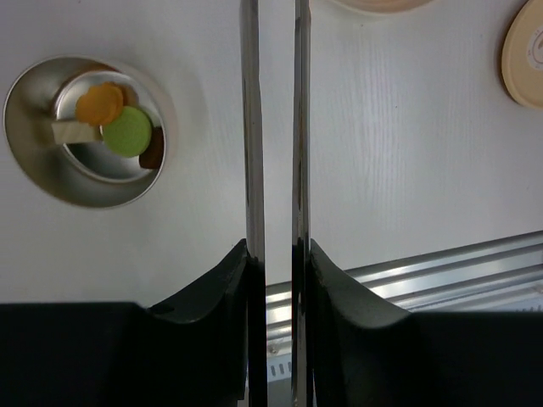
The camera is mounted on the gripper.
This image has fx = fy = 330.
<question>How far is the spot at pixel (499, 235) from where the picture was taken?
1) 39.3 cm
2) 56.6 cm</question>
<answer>1</answer>
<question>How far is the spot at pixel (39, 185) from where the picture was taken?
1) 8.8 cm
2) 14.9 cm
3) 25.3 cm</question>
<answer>3</answer>
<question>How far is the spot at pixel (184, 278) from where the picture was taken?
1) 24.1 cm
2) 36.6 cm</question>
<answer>2</answer>
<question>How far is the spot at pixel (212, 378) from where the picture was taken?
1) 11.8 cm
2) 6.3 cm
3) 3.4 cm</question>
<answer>2</answer>
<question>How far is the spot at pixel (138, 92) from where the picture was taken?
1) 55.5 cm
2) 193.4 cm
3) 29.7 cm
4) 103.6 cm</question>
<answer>3</answer>
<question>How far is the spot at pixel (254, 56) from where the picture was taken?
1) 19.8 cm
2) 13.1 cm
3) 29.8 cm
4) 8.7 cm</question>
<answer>3</answer>
